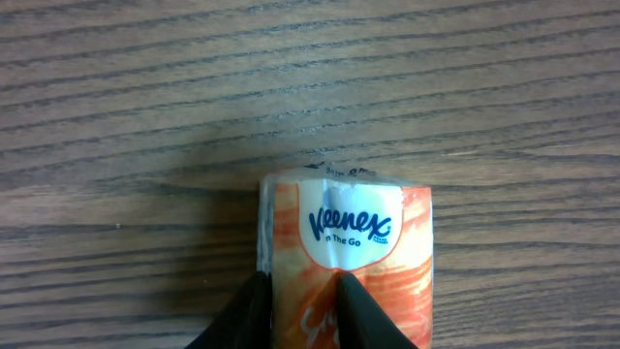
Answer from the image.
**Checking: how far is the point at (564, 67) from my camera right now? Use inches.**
5.0

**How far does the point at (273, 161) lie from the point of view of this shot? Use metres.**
0.108

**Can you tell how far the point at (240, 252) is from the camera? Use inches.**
4.2

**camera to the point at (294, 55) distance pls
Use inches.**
4.3

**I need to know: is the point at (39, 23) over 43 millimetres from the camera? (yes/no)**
yes

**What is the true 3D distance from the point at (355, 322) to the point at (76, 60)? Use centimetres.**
11.3

